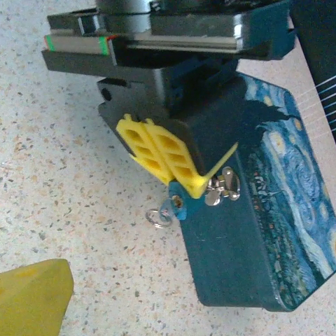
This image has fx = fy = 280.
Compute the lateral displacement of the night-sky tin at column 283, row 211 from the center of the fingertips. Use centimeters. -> 5.8cm to the right
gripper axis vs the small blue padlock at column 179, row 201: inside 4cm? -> yes
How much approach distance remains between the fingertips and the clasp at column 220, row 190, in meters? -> 0.094m
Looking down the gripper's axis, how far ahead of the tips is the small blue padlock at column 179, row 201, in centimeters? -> 6.9cm
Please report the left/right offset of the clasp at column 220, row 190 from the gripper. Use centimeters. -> 1.2cm to the right
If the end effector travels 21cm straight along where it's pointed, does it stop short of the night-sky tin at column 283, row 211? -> no
